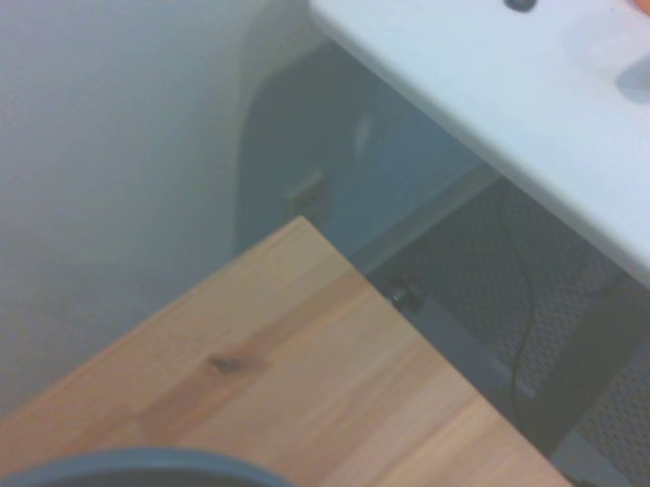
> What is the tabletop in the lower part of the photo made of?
Light brown wood
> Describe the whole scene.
The corner of a wooden tabletop with a dark knot fills the lower part of the photo, with a curved grey rim at the bottom edge. A white surface with a rounded corner is at the upper right, and a pale wall is on the left. In the shadowed gap between them, a grey floor and a thin dark cord can be seen.
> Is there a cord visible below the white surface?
Yes, a thin dark one.
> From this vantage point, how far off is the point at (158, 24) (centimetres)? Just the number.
62.5
